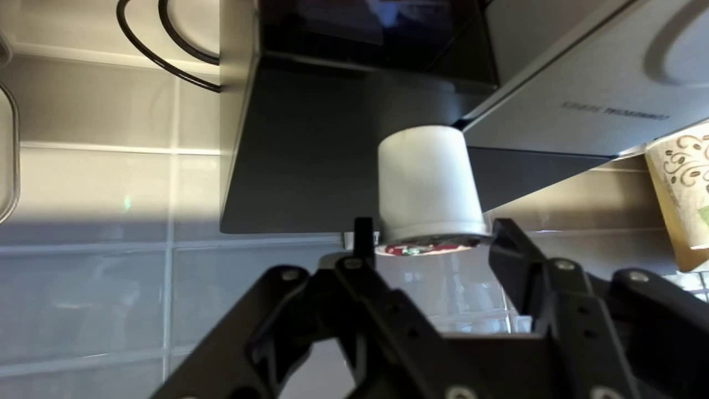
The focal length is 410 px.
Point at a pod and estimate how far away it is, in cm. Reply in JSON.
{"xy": [430, 182], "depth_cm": 14.8}
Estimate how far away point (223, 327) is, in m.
0.095
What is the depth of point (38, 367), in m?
0.353
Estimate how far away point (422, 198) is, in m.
0.146
